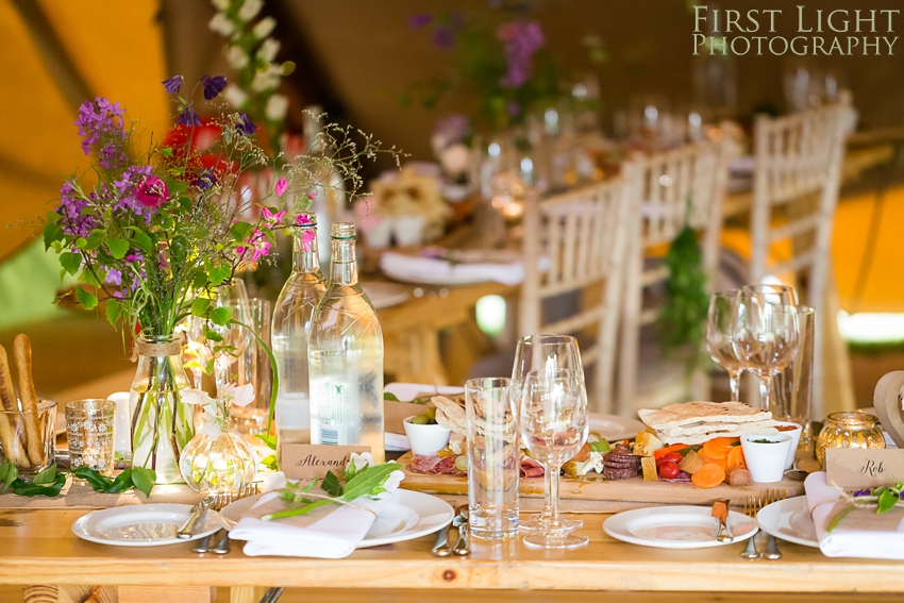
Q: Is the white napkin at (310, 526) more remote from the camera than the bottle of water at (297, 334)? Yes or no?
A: No.
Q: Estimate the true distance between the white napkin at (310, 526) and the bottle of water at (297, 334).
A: 1.2 feet.
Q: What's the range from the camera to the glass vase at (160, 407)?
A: 6.3 feet.
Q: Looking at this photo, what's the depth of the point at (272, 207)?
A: 6.2 feet.
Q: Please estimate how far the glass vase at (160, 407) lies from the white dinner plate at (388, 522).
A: 1.1 feet.
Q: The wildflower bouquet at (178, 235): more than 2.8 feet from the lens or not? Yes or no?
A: Yes.
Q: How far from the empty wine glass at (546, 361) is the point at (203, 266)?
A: 1.4 feet.
